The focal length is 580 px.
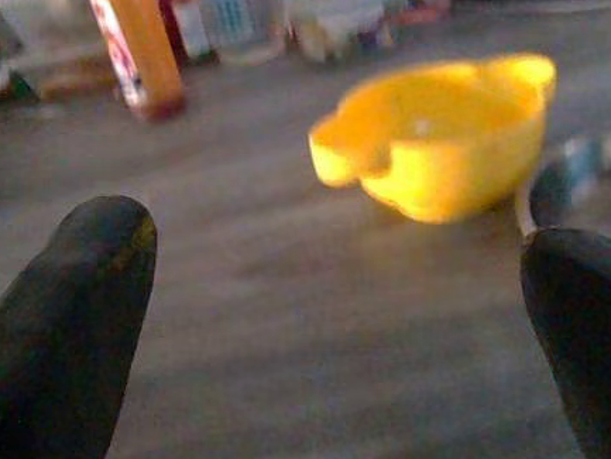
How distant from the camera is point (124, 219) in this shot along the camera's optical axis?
0.090 m

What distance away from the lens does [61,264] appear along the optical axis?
75 mm

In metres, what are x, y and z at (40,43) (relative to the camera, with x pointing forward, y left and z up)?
(0.579, 0.276, 0.194)

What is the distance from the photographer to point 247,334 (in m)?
0.255

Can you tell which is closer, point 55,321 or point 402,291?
point 55,321

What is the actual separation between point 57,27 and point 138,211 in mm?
563

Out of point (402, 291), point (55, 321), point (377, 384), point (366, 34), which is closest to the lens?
point (55, 321)

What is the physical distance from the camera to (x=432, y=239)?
0.282 m

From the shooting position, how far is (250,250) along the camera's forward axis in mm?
306

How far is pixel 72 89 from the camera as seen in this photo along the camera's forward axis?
0.599 meters

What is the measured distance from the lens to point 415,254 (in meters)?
0.276

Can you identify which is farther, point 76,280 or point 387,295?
point 387,295

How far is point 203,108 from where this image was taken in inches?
19.36

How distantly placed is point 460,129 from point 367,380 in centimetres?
16.0

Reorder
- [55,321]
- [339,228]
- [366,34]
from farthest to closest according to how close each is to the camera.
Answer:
[366,34] > [339,228] > [55,321]

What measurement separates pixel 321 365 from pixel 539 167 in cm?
13.5

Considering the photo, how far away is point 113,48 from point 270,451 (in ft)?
1.192

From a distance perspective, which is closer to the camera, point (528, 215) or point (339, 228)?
point (528, 215)

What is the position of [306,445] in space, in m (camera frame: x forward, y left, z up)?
(0.204, 0.000, -0.076)

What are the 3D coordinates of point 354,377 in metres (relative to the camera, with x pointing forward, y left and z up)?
(0.224, -0.019, -0.057)

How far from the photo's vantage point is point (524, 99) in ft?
0.957

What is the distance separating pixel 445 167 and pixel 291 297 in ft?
0.302

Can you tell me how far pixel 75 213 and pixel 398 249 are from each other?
20.8 cm
